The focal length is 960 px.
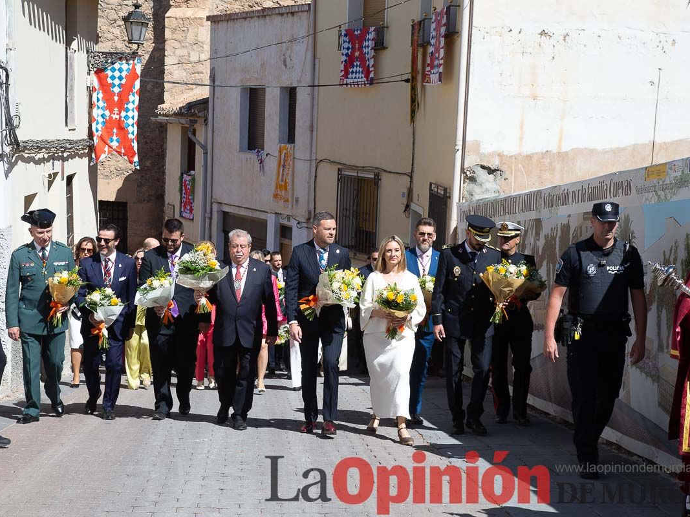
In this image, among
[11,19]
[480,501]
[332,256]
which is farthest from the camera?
[11,19]

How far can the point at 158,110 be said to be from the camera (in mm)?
31228

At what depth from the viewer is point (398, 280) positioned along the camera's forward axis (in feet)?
28.0

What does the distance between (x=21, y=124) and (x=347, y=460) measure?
867 cm

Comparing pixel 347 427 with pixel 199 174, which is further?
pixel 199 174

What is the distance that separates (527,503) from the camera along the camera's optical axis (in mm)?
6335

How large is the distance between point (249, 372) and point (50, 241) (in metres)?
2.37

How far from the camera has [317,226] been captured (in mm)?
8670

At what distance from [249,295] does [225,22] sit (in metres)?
21.1

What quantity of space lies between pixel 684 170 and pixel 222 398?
4.73 m

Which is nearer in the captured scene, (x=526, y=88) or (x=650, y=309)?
(x=650, y=309)

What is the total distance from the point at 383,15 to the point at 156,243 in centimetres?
948

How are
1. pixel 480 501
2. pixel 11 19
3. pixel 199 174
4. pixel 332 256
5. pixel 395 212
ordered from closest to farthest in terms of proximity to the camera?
pixel 480 501 < pixel 332 256 < pixel 11 19 < pixel 395 212 < pixel 199 174

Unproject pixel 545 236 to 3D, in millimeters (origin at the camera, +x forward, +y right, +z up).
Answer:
(9970, 2068, 230)

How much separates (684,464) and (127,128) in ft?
50.2

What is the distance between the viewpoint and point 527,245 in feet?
34.7

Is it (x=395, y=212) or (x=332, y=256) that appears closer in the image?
(x=332, y=256)

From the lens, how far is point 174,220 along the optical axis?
10019mm

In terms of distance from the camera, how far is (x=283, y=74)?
25.2m

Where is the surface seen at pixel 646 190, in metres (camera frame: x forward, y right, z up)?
(7.60, 2.37, 0.53)

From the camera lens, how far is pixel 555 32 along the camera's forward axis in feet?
46.4

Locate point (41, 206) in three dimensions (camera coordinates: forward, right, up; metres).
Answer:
(15.48, -4.90, 0.84)

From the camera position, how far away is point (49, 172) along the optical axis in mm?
16006
